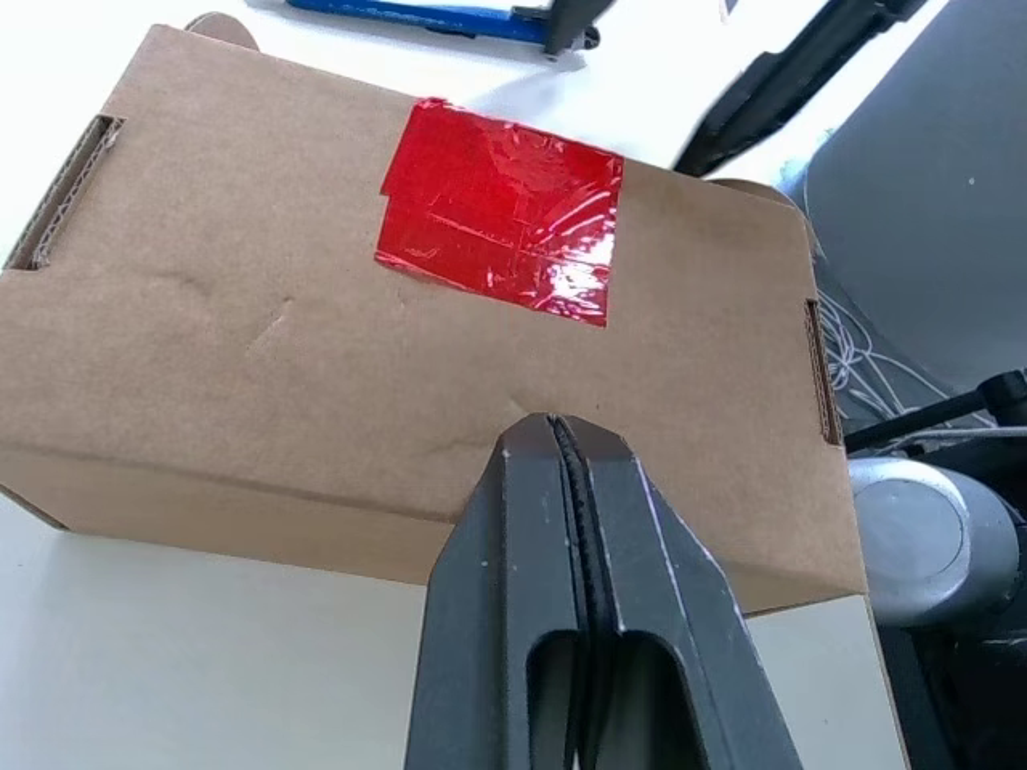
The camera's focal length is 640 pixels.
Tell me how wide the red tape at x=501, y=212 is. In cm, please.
Looks like 4.6 cm.
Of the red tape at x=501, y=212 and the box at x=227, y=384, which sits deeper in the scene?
Looks like the red tape.
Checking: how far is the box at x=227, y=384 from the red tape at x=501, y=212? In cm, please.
The distance is about 6.1 cm.
